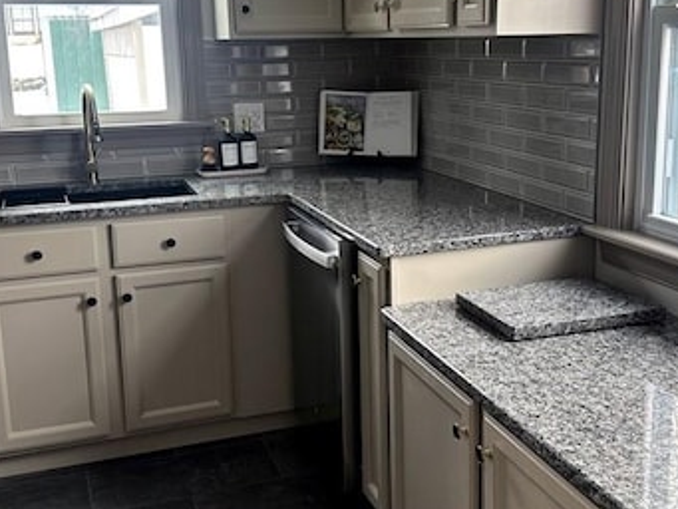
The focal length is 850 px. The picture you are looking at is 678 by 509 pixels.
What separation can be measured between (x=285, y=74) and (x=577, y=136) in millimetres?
1451

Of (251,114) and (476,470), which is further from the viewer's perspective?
(251,114)

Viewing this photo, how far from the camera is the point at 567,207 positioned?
252cm

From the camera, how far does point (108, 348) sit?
293 centimetres

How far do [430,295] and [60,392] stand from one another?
54.3 inches

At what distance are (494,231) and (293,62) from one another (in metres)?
1.50

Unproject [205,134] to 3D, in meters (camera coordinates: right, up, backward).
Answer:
(-0.54, 0.49, -3.44)

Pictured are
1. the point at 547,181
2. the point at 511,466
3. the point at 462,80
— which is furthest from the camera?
the point at 462,80

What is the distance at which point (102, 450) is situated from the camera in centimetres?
304

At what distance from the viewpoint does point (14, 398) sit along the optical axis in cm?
287

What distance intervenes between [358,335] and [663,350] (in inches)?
35.4

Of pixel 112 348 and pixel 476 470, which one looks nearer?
pixel 476 470

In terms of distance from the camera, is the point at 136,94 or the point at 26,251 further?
the point at 136,94

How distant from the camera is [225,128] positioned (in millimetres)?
3454

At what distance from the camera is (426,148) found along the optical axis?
3.45 m

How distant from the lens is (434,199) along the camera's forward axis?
9.34 ft

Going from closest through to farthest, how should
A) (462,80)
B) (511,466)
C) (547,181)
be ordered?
(511,466) → (547,181) → (462,80)

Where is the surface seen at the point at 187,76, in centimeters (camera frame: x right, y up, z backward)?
(-60, 70, -337)

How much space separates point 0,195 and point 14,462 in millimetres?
930

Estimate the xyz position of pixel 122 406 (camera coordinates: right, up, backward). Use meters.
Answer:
(-0.75, -0.52, -2.99)

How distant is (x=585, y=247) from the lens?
2417 millimetres

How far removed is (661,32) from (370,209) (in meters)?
1.01

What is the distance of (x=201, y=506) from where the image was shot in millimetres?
2712
